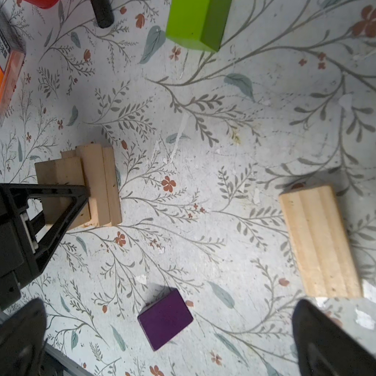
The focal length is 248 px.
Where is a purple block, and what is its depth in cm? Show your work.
Pixel: (165, 323)
Opposite edges: (145, 333), (186, 304)
Apparent span = √((186 - 145)² + (333 - 304)²) = 50 px
Actual span ≈ 4.2 cm
Distance from the camera = focal length × actual span / apparent span = 248 × 4.2 / 50 = 20.8 cm
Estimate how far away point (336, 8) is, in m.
0.139
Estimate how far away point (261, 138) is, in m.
0.170
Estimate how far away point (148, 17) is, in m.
0.214
